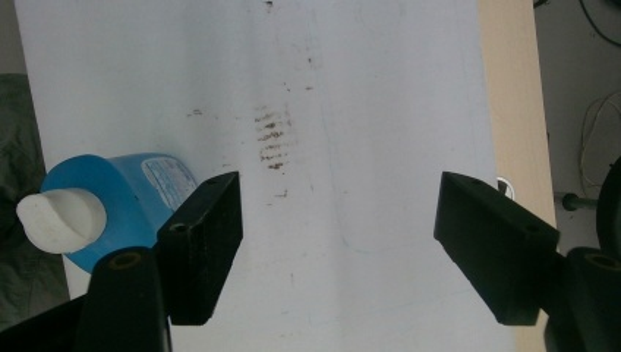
1. distance from camera to the point at <391, 198>?
approx. 375 mm
2. Say whether the point at <164, 106> is located less than 100 mm from the camera that shot this. Reply YES or NO.
NO
3. Let me know the depth of the point at <361, 191>.
approx. 370 mm
4. Looking at this photo, what's the depth of the point at <532, 179>?
approx. 413 mm
